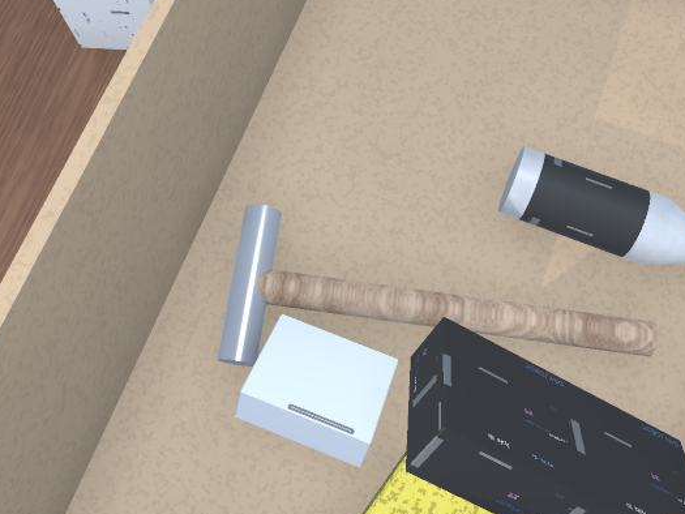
Input: Where along the depth axis is the box at (317, 389), counting from the camera? Reply in plain English.
Output: It's roughly 49.1cm from the lens.
Input: Tell me the distance from the camera to point (333, 364). Reply in plain English.
Output: Point (333, 364) sits about 50.8cm away.
Input: Note to self: check how much farther point (470, 90) is from the camera than point (338, 416). Reply in plain English.
Output: 12.0cm more distance.
